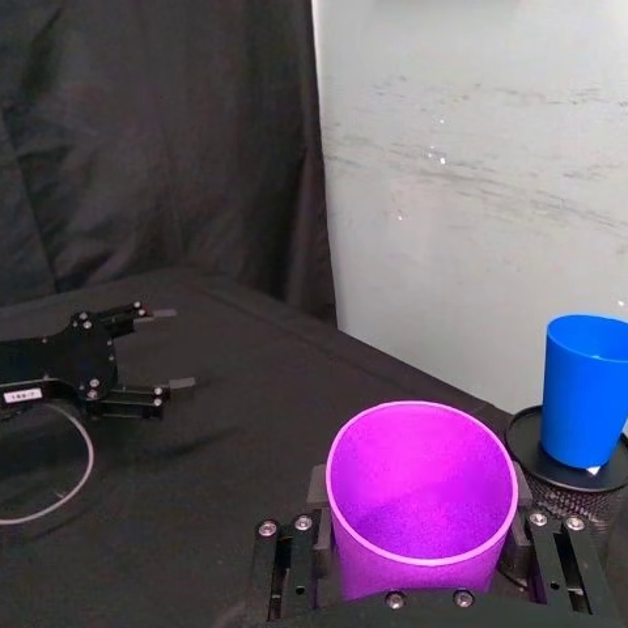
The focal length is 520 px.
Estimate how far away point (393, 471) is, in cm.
16.8
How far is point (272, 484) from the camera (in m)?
0.427
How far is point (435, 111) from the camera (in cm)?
80.6
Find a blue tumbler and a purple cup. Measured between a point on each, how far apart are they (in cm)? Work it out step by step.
Blue tumbler: at (593, 372), depth ≈ 28.3 cm
Purple cup: at (421, 480), depth ≈ 16.9 cm
Difference across the image ≈ 10.6 cm
Depth difference = 28.3 − 16.9 = 11.4 cm
Distance = √(difference across the image² + depth difference²) = √(10.6² + 11.4²) = 15.6 cm
